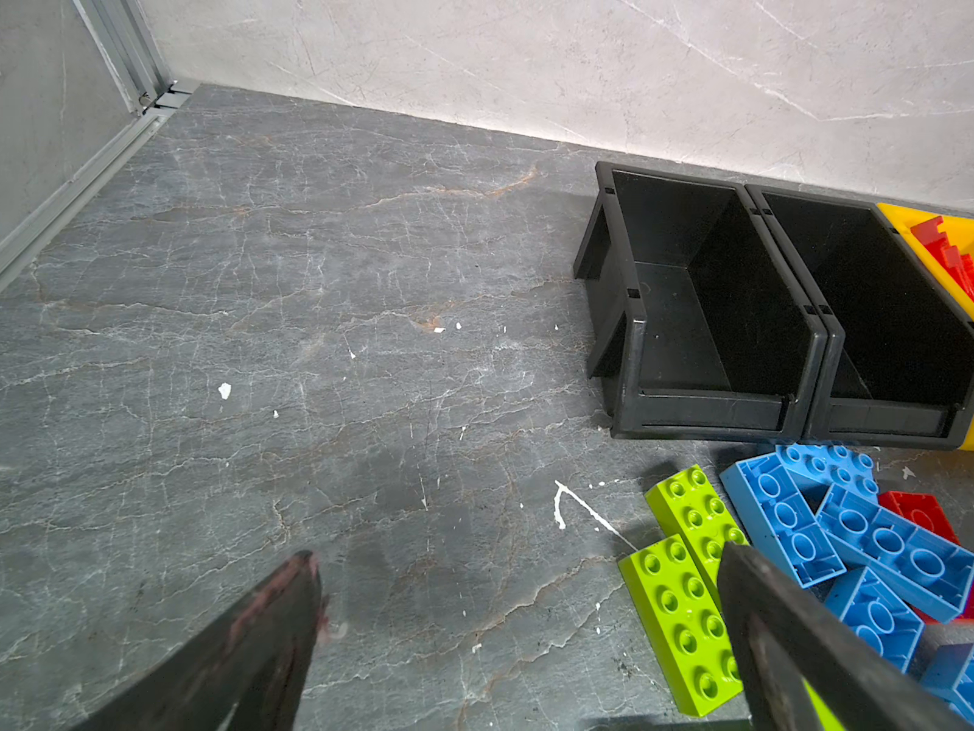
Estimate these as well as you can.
Which way should the red lego at <921, 508> slide to get farther from the centre of the photo, right or left?
=> right
Is nudging the green brick at <685, 504> to the left in the camera frame the way to close the gap between it and the gripper?
=> yes
To avoid crossing, the arm entering from the image's left edge should take which object, the green brick at <685, 504> or the red lego at <921, 508>?
=> the green brick
